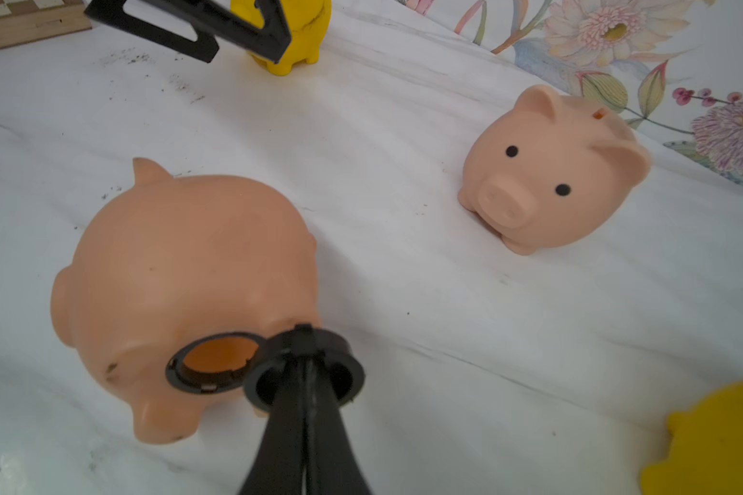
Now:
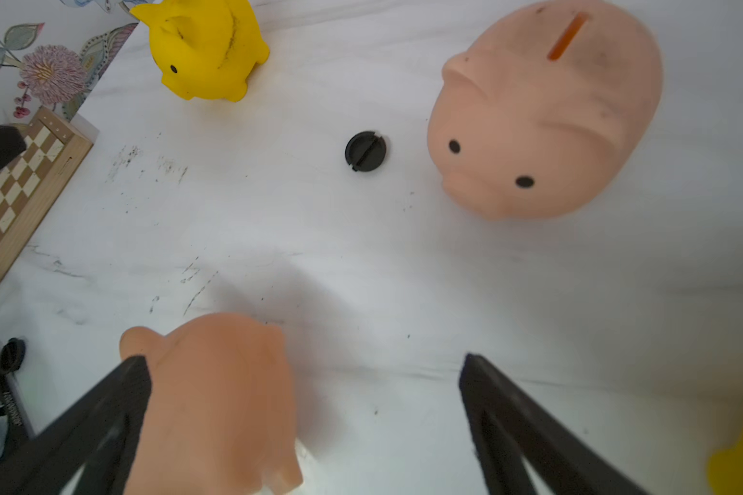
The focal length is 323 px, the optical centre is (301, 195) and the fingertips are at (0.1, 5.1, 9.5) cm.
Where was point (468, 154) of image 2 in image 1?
[522, 158]
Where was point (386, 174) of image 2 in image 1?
[404, 183]
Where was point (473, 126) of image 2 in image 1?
[536, 137]
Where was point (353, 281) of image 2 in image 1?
[362, 250]
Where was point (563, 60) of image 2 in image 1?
[602, 122]
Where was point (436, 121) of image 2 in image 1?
[493, 134]
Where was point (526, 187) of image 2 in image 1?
[562, 195]
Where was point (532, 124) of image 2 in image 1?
[582, 146]
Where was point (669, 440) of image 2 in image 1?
[610, 448]
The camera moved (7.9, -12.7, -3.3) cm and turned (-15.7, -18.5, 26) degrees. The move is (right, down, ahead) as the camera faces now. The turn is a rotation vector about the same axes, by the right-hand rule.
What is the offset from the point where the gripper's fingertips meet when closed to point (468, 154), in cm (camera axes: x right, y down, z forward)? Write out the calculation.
In image 1: (522, 158)
Lens distortion: small
With the camera's turn undone = (522, 158) rotated by (15.7, 18.5, -26) degrees = (687, -150)
Parallax in y = -150 - 154 = -304 px
Pixels from centre = -150 - 195 = -345 px
Depth = (focal length * move down - pixels from centre * move ahead) / parallax = (323 * (-12.7) - (-345) * (-3.3)) / (-304) = (-4102.1 - 1138.5) / (-304) = -5240.6 / (-304) = 17.2 cm
Right of the camera ~ 8.9 cm
Down from the camera ~ -2.0 cm
From the fingertips = (right, down, depth) - fingertips = (8.9, -2.0, 17.2) - (0.1, 5.1, 9.5) = (8.8, -7.1, 7.7) cm
Between the fingers? no
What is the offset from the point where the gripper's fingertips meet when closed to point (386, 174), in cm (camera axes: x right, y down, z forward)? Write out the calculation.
In image 1: (404, 183)
Lens distortion: small
With the camera's turn undone = (404, 183) rotated by (15.7, 18.5, -26) degrees = (504, -2)
Parallax in y = -2 - 174 = -176 px
Pixels from centre = -2 - 195 = -197 px
Depth = (focal length * move down - pixels from centre * move ahead) / parallax = (323 * (-12.7) - (-197) * (-3.3)) / (-176) = (-4102.1 - 650.1) / (-176) = -4752.2 / (-176) = 27.0 cm
Right of the camera ~ 7.1 cm
Down from the camera ~ -1.6 cm
From the fingertips = (right, down, depth) - fingertips = (7.1, -1.6, 27.0) - (0.1, 5.1, 9.5) = (7.0, -6.7, 17.5) cm
Between the fingers? no
